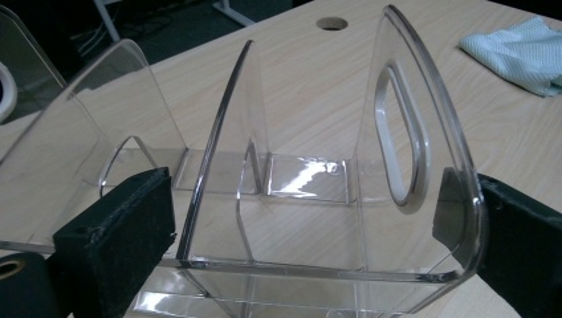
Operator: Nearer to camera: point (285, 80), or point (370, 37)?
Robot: point (285, 80)
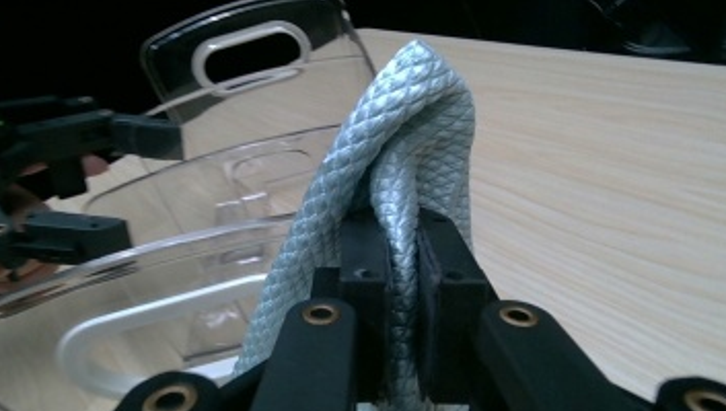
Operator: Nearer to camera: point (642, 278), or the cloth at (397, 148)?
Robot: the cloth at (397, 148)
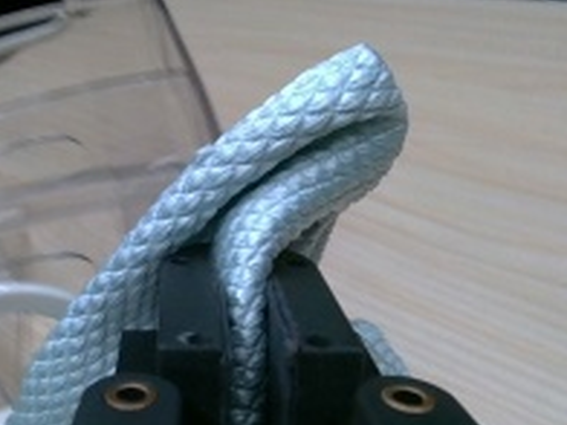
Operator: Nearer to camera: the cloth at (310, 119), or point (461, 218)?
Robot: the cloth at (310, 119)
